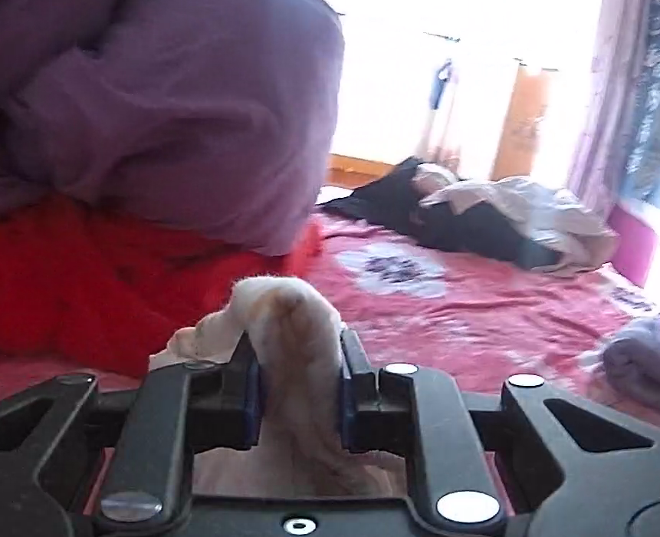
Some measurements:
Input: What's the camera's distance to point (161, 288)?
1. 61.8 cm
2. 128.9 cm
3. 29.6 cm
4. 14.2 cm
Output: 1.
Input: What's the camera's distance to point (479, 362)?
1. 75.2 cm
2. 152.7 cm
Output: 1.
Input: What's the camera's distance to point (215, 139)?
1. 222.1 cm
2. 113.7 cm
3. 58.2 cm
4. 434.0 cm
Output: 3.
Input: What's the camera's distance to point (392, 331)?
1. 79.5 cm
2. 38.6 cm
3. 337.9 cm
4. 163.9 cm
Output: 1.
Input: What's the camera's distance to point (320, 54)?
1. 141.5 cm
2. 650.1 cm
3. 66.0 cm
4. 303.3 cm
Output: 3.
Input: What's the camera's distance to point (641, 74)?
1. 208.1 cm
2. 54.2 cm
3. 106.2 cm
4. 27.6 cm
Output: 1.
